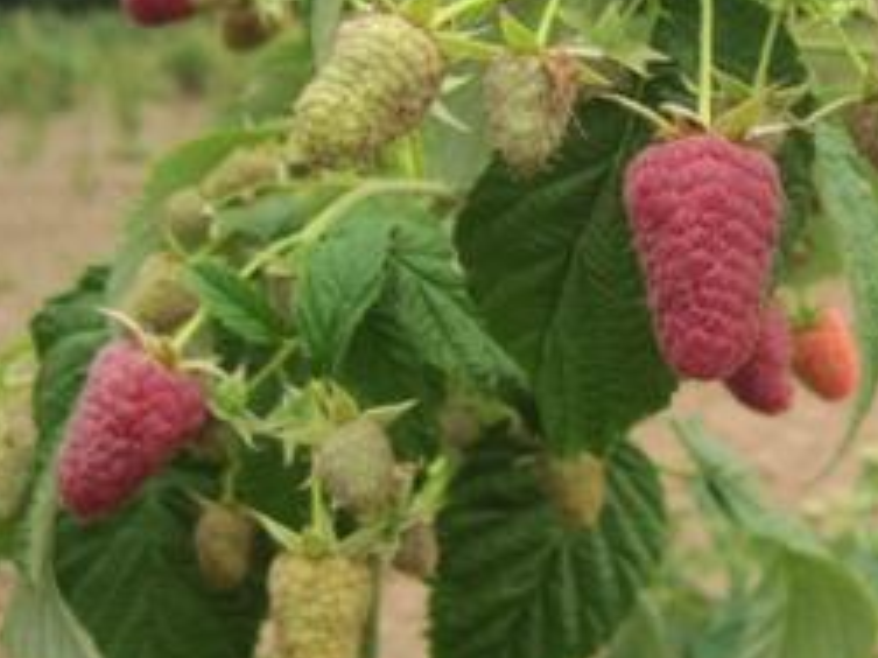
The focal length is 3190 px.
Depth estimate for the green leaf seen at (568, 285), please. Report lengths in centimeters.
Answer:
47.8 cm
